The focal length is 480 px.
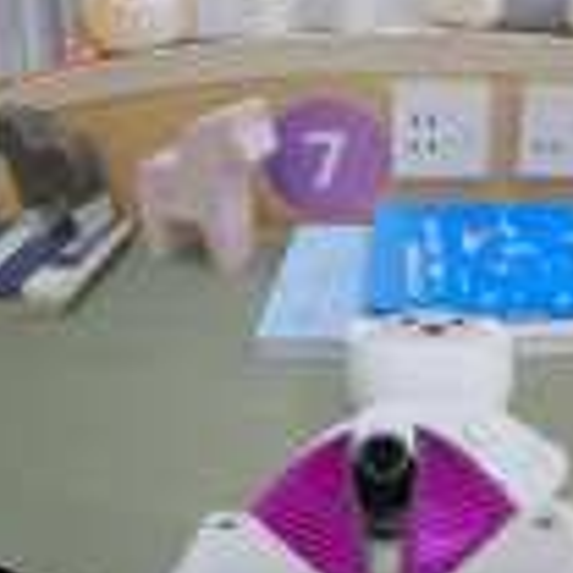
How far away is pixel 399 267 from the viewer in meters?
0.353

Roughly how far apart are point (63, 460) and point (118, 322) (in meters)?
0.147

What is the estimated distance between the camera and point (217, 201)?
40.0 centimetres

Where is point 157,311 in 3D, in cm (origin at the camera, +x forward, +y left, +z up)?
(39.7, 11.0, -2.2)

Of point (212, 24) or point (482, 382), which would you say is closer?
point (482, 382)

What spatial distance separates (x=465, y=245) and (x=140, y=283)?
0.961 feet

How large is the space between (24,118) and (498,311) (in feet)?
1.570

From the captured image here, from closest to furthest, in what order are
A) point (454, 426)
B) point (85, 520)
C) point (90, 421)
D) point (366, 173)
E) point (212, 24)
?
point (454, 426) < point (85, 520) < point (90, 421) < point (366, 173) < point (212, 24)

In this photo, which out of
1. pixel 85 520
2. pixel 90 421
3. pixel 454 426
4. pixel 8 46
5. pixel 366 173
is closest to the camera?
pixel 454 426

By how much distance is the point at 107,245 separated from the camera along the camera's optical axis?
46.9cm

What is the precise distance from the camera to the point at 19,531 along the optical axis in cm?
21.6

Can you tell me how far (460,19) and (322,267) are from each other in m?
0.266

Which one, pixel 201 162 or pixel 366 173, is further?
pixel 366 173

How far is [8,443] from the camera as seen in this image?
0.276 metres

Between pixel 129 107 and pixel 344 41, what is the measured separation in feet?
0.751

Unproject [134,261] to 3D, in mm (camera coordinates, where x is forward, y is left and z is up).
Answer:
(479, 157, 23)

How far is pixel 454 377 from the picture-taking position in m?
0.216

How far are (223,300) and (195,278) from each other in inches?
2.00

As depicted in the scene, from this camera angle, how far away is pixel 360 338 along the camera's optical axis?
0.247m

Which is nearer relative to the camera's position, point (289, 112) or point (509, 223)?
point (509, 223)

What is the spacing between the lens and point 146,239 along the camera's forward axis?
52.0 centimetres

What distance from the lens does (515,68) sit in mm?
352

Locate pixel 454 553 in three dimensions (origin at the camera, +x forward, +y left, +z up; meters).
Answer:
(0.085, -0.032, -0.057)
